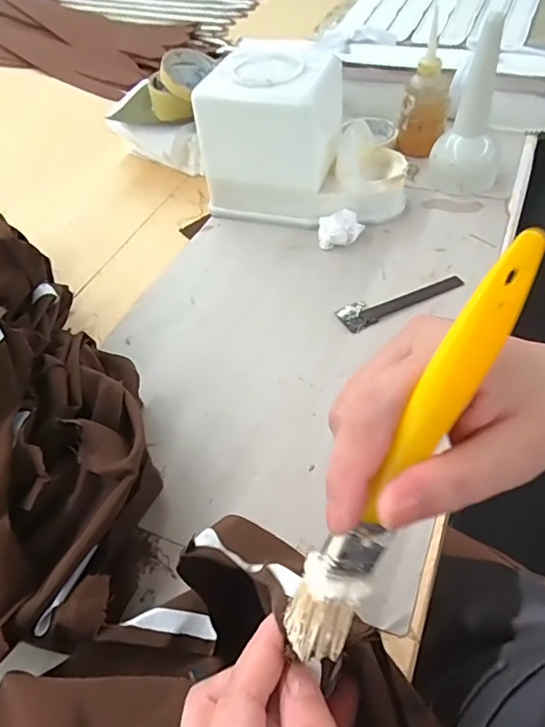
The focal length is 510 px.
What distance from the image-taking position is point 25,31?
3.493ft

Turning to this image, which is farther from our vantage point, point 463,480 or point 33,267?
point 33,267

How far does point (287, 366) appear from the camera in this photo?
1.665 feet

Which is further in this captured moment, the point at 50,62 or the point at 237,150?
the point at 50,62

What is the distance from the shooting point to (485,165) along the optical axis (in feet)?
2.13

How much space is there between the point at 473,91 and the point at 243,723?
0.75m

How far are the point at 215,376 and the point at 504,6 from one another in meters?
1.23

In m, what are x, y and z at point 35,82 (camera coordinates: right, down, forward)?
(-0.469, -0.557, 1.007)

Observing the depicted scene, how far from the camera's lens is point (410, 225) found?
64.0 cm

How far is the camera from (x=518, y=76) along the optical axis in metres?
0.72

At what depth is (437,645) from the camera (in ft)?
1.46

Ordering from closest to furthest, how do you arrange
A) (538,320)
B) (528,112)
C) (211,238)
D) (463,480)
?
(463,480) < (211,238) < (528,112) < (538,320)

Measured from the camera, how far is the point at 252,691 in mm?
188

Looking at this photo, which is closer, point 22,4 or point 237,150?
point 237,150

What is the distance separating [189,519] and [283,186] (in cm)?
40.7

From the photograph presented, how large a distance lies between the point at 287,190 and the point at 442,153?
8.42 inches

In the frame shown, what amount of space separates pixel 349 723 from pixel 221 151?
0.57 meters

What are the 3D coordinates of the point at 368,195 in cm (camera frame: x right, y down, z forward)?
(11.6, -20.2, 61.0)

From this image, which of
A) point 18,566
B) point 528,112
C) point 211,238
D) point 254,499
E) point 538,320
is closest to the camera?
point 18,566

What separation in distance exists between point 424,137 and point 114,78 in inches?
24.03

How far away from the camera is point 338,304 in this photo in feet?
1.80

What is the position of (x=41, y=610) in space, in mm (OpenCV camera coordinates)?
(-148, 158, 324)

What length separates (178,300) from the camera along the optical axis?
0.58m
